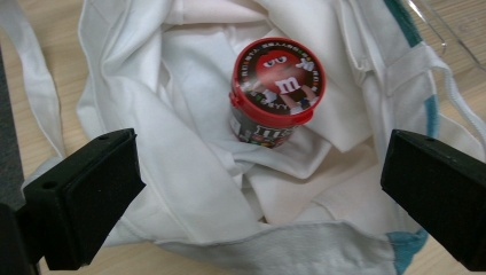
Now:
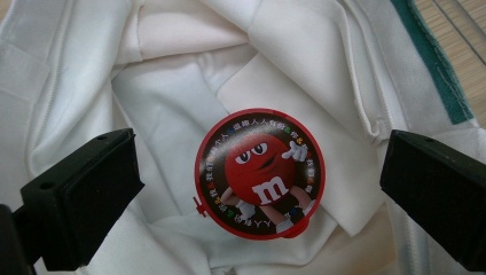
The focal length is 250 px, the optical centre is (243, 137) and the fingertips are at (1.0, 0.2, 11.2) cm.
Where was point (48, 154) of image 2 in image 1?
[113, 67]
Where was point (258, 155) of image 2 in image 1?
[280, 63]
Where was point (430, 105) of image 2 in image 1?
[397, 40]
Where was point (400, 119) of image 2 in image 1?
[378, 56]
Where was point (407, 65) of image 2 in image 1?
[382, 20]
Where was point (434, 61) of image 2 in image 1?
[400, 13]
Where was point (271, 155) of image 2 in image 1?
[288, 64]
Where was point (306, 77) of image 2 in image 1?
[310, 41]
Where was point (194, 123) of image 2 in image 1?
[218, 74]
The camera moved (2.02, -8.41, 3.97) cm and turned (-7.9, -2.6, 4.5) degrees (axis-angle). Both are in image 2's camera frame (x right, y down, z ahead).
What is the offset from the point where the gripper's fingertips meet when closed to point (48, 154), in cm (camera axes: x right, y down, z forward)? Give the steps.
In image 1: (113, 67)
Lens distortion: small
Corrected for the turn = (113, 67) rotated by (7.9, 2.6, -4.5) degrees = (115, 41)
Disparity in y = 41 − 154 = -113 px
Pixels from centre = 41 − 137 = -96 px
Depth = (focal length × move down − pixels from centre × move ahead) / disparity = (250 × (-8.41) − (-96) × 3.97) / (-113) = (-2102.5 − (-381.12)) / (-113) = -1721.38 / (-113) = 15.2 cm
Right of the camera = (x − centre x) × depth / focal length = (48 − 243) × 15.2 / 250 = -11.9 cm
Down from the camera = (y − centre y) × depth / focal length = (154 − 137) × 15.2 / 250 = 1.0 cm
From the fingertips = (right, down, depth) − fingertips = (-11.9, 1.0, 15.2) − (1.0, 0.2, 11.2) = (-12.9, 0.8, 4.0) cm
Would the fingertips close on that exact spot? no
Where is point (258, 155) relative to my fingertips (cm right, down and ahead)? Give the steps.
In image 1: (280, 63)
Lens distortion: small
Corrected for the turn = (280, 63) rotated by (7.9, 2.6, -4.5) degrees = (286, 20)
Disparity in y = 20 − 155 = -135 px
Pixels from centre = 20 − 137 = -117 px
Depth = (focal length × move down − pixels from centre × move ahead) / disparity = (250 × (-8.41) − (-117) × 3.97) / (-135) = (-2102.5 − (-464.49)) / (-135) = -1638.01 / (-135) = 12.1 cm
Right of the camera = (x − centre x) × depth / focal length = (258 − 243) × 12.1 / 250 = 0.7 cm
Down from the camera = (y − centre y) × depth / focal length = (155 − 137) × 12.1 / 250 = 0.9 cm
From the fingertips = (right, down, depth) − fingertips = (0.7, 0.9, 12.1) − (1.0, 0.2, 11.2) = (-0.3, 0.7, 0.9) cm
Would the fingertips close on that exact spot? maybe
